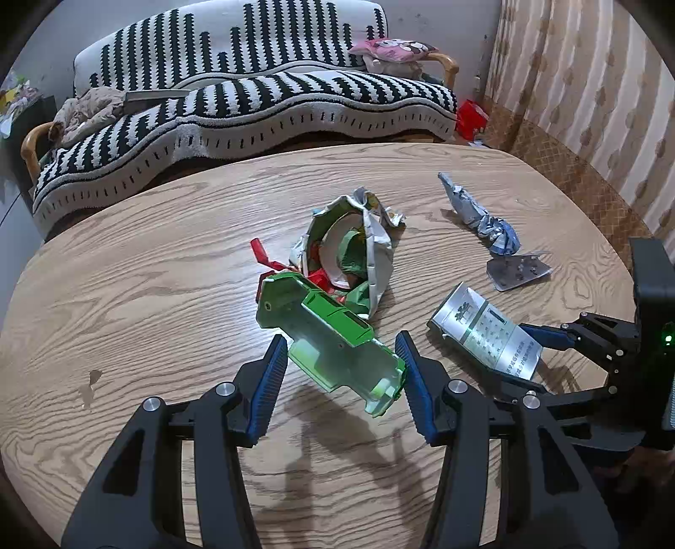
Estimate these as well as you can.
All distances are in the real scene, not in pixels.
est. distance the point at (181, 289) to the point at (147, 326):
0.048 m
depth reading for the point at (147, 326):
0.177 m
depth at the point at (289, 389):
0.164 m
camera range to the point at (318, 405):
0.158 m
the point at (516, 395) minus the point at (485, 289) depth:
-0.104 m
